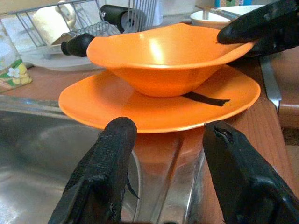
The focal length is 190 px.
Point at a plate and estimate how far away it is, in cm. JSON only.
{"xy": [159, 107], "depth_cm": 21.1}
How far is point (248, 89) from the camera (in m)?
0.201
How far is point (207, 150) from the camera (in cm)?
9.3
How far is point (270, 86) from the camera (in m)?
0.237
